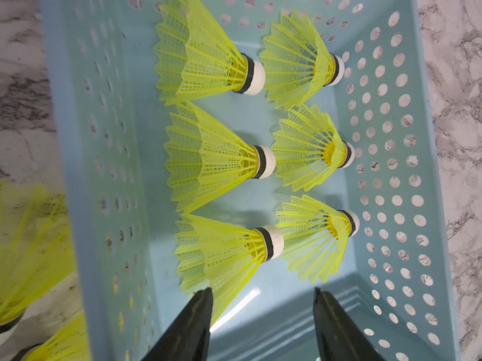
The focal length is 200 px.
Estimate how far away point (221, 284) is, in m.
0.131
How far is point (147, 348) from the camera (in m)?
0.109
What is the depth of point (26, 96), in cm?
12.6
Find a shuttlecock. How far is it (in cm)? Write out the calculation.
Location: (302, 68)
Endpoints: (270, 35), (315, 93)
Span in pixels = √((315 - 270)² + (93 - 35)²) = 73 px
Physical span ≈ 5.8 cm
Distance from the camera = focal length × physical span / span in pixels = 200 × 5.8 / 73 = 15.9 cm
